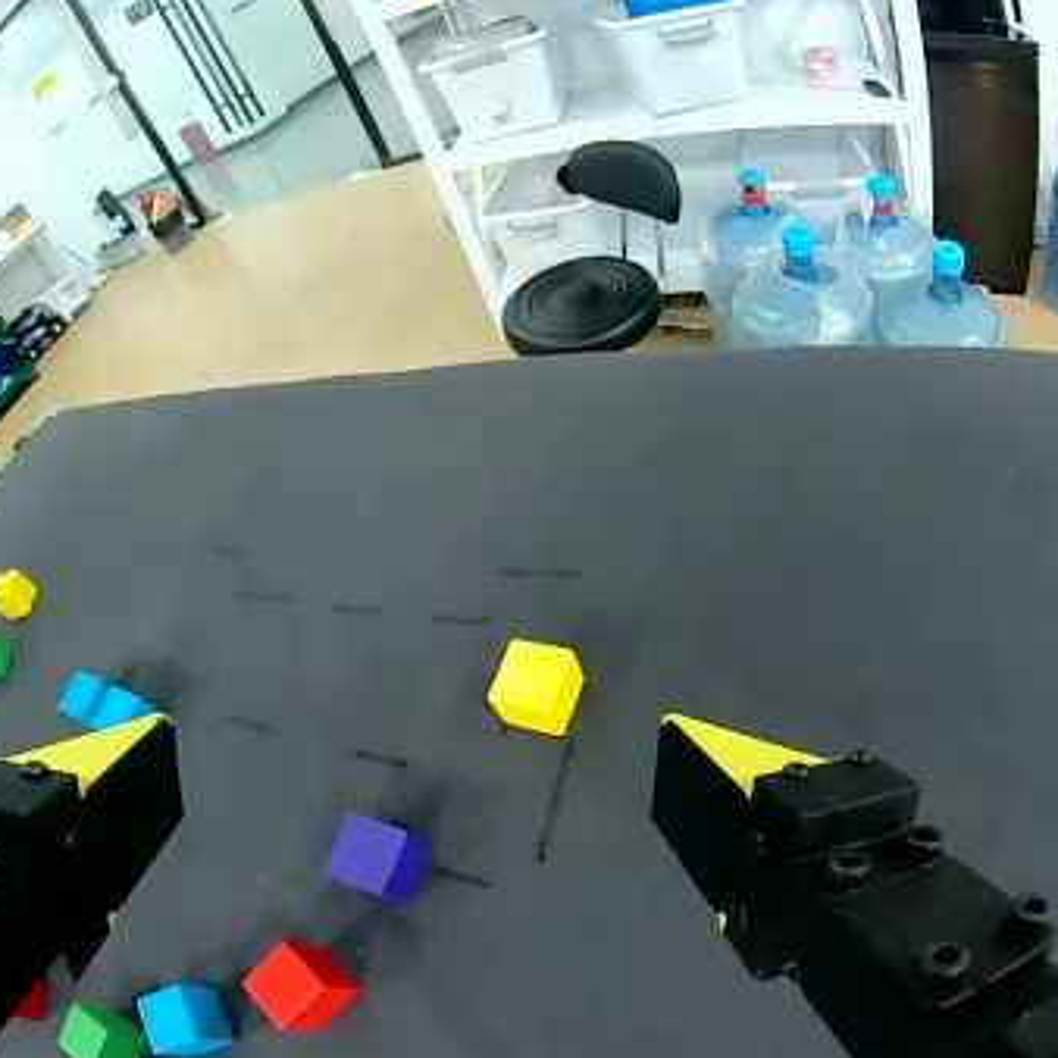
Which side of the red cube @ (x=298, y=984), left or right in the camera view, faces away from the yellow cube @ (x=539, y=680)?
Left.
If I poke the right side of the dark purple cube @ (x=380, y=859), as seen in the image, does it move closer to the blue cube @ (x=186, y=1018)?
Yes.
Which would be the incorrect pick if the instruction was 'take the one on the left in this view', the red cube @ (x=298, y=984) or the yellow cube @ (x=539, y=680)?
The yellow cube.
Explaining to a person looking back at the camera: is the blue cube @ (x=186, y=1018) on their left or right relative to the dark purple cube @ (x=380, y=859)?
Right.
